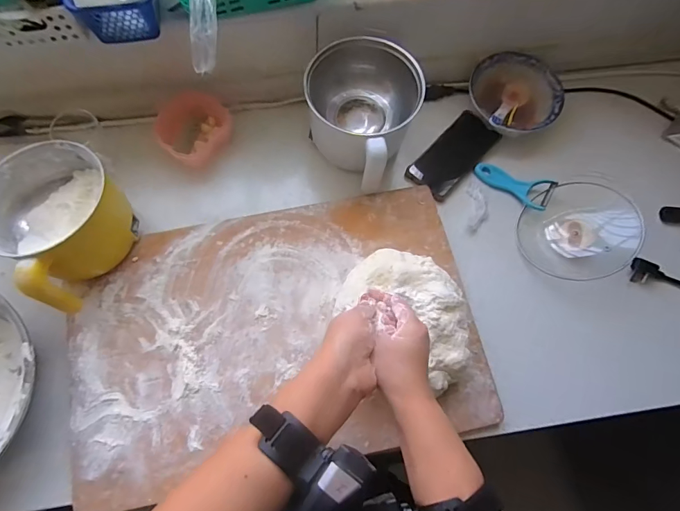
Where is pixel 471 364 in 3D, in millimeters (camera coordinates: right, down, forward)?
(183, 153, 556)

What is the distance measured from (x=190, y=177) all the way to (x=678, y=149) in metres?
0.841

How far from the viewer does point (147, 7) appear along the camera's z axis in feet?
1.630

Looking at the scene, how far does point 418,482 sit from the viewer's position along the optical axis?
1.071ft

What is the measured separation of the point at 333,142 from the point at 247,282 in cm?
27.2

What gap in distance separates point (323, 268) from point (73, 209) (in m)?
0.368

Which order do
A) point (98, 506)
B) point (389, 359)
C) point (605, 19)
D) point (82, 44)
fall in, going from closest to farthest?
point (389, 359)
point (98, 506)
point (82, 44)
point (605, 19)

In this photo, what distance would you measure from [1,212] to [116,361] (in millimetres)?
252

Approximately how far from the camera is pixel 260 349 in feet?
1.790

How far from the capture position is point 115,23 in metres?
0.492

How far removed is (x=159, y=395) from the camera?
0.514 m

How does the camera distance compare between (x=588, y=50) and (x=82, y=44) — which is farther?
(x=588, y=50)

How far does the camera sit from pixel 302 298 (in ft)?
1.878

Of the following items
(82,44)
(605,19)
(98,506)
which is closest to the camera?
(98,506)

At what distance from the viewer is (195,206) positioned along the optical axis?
71.7 centimetres

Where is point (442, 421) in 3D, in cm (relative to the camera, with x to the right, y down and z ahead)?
(8.9, 14.6, 34.4)

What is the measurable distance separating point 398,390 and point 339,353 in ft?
0.211

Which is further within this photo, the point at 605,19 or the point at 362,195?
the point at 605,19

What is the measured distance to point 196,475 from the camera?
28.5cm

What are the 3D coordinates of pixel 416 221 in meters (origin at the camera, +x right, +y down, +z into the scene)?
(0.117, -0.051, 0.626)

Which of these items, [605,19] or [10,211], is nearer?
[10,211]

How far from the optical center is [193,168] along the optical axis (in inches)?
25.60

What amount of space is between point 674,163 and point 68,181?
993 millimetres
